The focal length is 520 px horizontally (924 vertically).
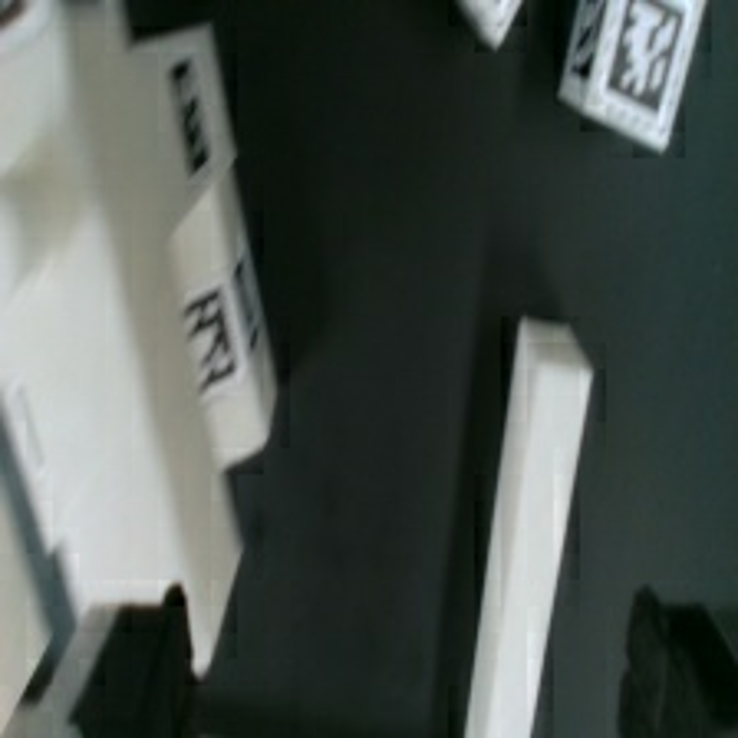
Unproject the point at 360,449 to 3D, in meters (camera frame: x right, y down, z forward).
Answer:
(-0.006, 0.023, 0.244)

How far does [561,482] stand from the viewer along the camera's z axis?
0.21 m

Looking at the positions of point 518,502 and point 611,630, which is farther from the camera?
point 611,630

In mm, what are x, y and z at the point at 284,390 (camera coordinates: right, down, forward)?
(-41, 7, 239)

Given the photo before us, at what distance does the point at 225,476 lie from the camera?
0.814 ft

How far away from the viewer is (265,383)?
0.22 meters

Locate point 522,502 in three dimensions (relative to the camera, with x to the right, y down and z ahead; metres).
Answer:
(0.061, 0.032, 0.214)

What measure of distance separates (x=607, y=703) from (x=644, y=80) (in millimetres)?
183

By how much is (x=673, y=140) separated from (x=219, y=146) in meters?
0.18

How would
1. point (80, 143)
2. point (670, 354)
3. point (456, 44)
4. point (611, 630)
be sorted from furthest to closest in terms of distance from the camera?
point (611, 630), point (670, 354), point (456, 44), point (80, 143)

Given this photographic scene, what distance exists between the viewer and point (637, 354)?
0.23 metres

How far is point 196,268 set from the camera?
0.19 meters

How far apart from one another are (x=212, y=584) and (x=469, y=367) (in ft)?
0.42

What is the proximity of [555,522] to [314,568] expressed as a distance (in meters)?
0.11

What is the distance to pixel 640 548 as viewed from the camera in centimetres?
25.3

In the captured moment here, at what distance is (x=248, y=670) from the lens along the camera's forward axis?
0.890 feet

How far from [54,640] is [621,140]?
11.94 inches

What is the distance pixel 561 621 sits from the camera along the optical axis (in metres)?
0.26

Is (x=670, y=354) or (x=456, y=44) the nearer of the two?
(x=456, y=44)

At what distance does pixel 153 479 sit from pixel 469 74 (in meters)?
0.15

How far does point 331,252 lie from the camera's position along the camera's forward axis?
0.23 metres

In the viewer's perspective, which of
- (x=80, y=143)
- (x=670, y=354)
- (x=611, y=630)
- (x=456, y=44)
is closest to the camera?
(x=80, y=143)
